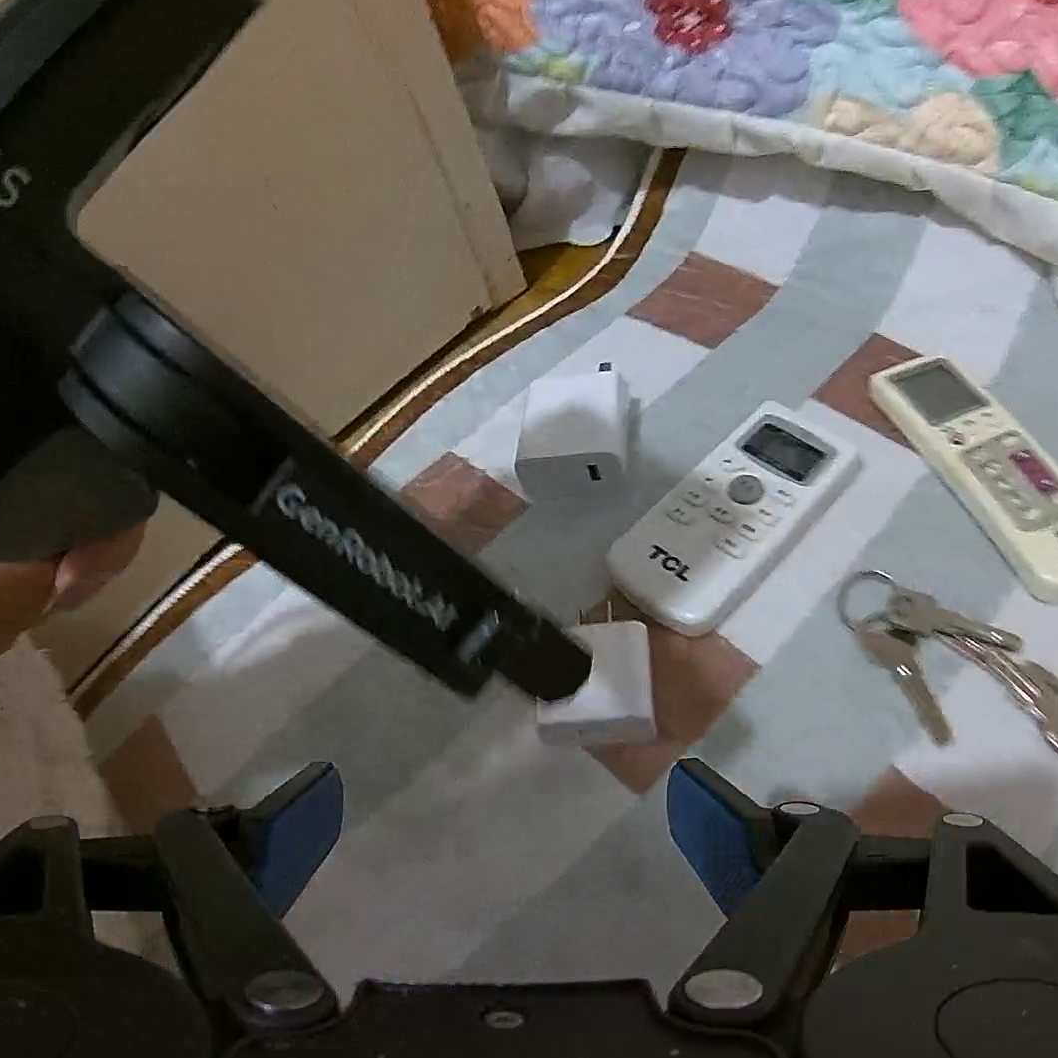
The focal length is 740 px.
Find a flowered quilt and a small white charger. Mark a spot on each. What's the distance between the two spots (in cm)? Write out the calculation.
Flowered quilt: pixel (911, 46), depth ≈ 25.1 cm
Small white charger: pixel (612, 705), depth ≈ 26.2 cm
Difference in the image plane ≈ 36.0 cm
Depth difference = 26.2 - 25.1 = 1.1 cm
Straight-line distance = sqrt(difference in the image plane^2 + depth difference^2) = sqrt(36.0^2 + 1.1^2) = 36.0 cm
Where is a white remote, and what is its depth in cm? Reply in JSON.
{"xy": [732, 525], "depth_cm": 29.6}
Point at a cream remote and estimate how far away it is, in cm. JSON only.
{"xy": [1001, 475], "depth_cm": 26.7}
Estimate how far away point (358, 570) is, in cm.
12.2
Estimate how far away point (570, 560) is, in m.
0.33
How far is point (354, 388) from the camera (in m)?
0.41
